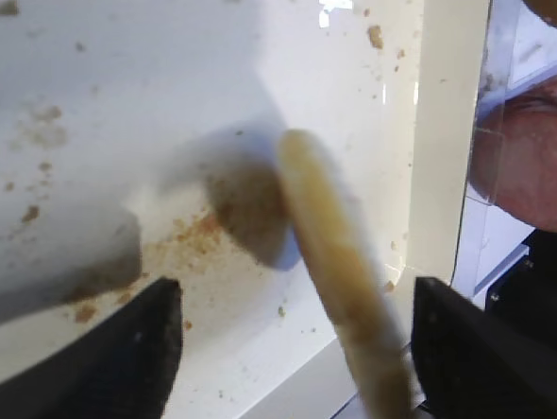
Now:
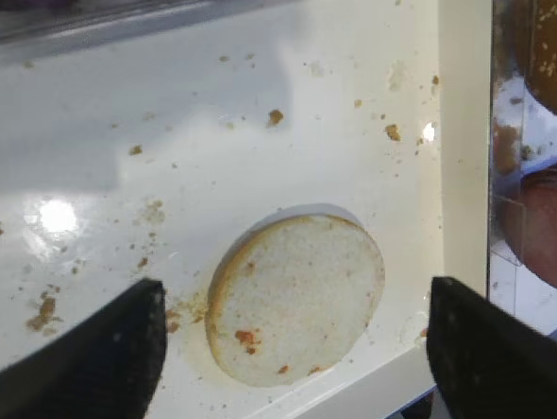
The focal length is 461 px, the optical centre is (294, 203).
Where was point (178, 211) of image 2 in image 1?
[94, 129]
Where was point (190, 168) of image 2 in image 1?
[111, 58]
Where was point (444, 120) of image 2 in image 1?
[426, 29]
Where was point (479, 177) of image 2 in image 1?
[465, 99]
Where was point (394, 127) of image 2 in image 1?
[377, 29]
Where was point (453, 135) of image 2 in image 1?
[437, 48]
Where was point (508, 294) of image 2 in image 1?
[477, 238]
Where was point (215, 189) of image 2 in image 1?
[152, 97]
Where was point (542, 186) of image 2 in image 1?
[527, 111]
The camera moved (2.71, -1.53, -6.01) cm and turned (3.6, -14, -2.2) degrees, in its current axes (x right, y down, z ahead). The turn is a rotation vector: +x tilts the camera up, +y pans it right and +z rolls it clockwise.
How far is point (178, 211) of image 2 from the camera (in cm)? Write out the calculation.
In image 1: (94, 129)
Lens distortion: small
Corrected for the turn = (94, 129) rotated by (-3.6, 14, 2.2) degrees = (220, 158)
Parallax in y = 158 - 211 = -53 px
Pixels from centre = 158 - 203 = -45 px
Depth = (focal length × move down - pixels from centre × move ahead) / parallax = (461 × (-1.53) - (-45) × (-6.01)) / (-53) = (-705.33 - 270.45) / (-53) = -975.78 / (-53) = 18.4 cm
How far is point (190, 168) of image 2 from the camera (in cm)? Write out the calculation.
In image 1: (111, 58)
Lens distortion: small
Corrected for the turn = (111, 58) rotated by (-3.6, 14, 2.2) degrees = (239, 93)
Parallax in y = 93 - 168 = -75 px
Pixels from centre = 93 - 203 = -110 px
Depth = (focal length × move down - pixels from centre × move ahead) / parallax = (461 × (-1.53) - (-110) × (-6.01)) / (-75) = (-705.33 - 661.1) / (-75) = -1366.43 / (-75) = 18.2 cm
